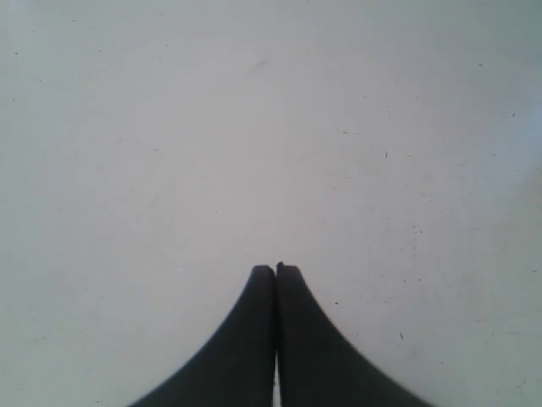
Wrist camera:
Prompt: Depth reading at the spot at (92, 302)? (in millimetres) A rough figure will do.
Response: 224 millimeters

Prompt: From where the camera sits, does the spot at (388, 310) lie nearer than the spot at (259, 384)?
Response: No

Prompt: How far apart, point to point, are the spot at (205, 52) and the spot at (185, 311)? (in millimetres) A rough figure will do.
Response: 278 millimeters

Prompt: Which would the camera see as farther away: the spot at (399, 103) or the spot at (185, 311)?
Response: The spot at (399, 103)

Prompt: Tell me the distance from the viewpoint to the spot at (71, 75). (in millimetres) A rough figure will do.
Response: 360 millimeters

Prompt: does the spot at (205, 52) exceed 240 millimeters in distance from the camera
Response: Yes

